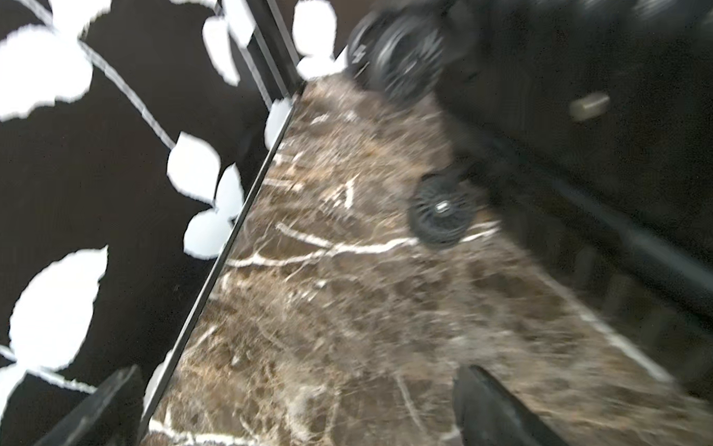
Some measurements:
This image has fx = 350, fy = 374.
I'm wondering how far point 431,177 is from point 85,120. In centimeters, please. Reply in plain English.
My estimate is 32.8 cm.
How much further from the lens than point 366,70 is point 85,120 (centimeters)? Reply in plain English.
My estimate is 6.7 cm.
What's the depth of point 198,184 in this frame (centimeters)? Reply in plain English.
Roughly 42.9 cm.
